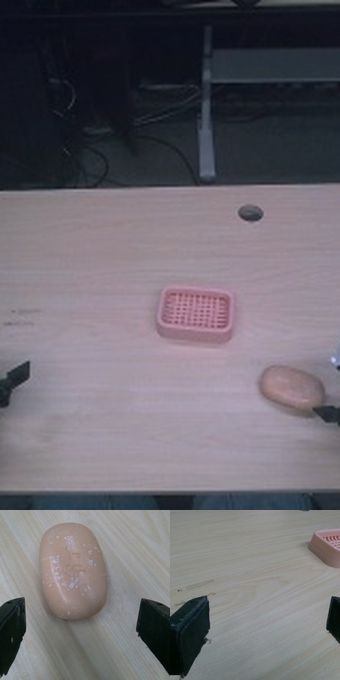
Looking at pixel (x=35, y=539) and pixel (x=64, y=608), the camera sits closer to pixel (x=64, y=608).
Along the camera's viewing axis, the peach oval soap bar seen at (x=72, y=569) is 128 mm out.
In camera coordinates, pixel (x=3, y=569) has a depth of 147 mm.
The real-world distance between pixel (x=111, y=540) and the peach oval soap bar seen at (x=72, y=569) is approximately 69 mm.
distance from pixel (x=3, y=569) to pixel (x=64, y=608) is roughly 78 mm
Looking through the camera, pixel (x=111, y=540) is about 171 mm away.
